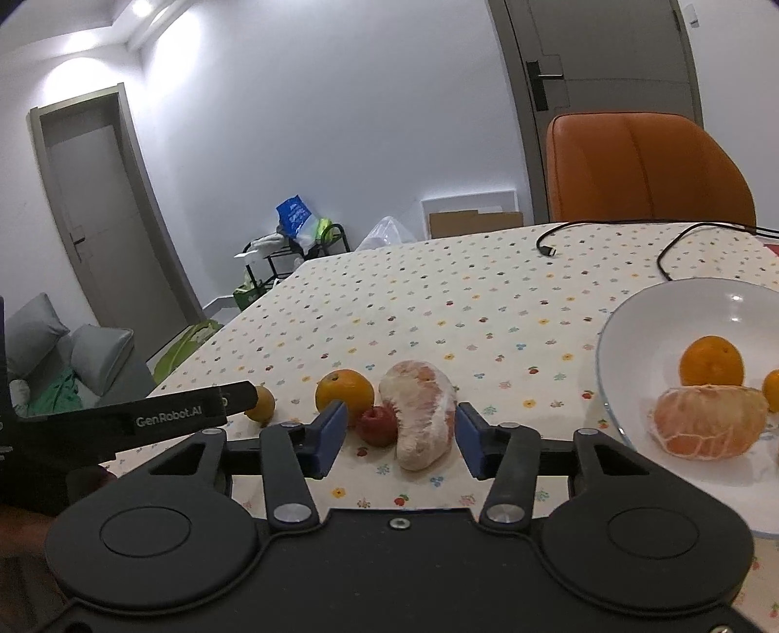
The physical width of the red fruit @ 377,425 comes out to 0.025 m.
